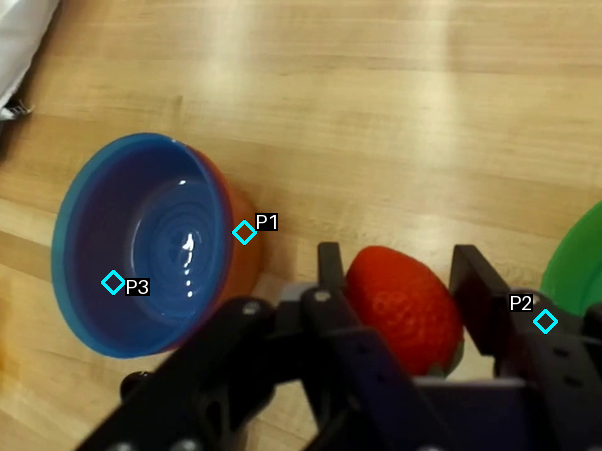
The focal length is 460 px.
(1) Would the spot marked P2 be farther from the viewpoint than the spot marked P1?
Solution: no
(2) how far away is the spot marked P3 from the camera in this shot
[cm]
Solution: Approximately 29.1 cm.
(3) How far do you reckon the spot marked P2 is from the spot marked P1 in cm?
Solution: About 16.6 cm, straight-line.
